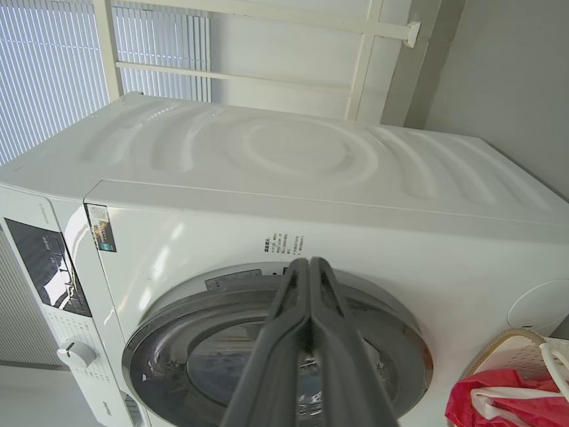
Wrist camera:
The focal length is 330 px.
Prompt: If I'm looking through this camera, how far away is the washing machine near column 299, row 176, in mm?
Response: 490 mm

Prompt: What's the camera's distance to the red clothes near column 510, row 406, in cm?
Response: 41.5 cm

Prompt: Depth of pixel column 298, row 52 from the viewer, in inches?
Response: 46.7 in

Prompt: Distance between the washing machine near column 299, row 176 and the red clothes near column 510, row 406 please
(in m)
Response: 0.449 m

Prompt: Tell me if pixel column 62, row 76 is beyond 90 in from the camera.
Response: no

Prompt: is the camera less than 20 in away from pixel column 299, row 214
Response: yes

